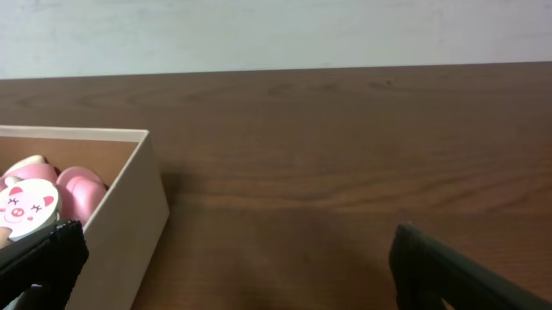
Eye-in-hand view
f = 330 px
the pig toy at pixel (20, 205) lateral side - left
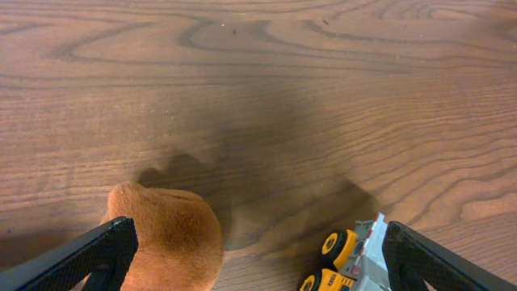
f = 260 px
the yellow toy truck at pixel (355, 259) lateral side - right
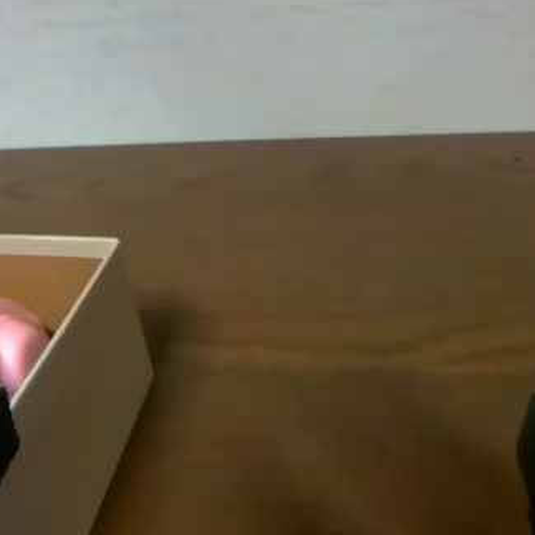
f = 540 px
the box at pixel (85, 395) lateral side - left
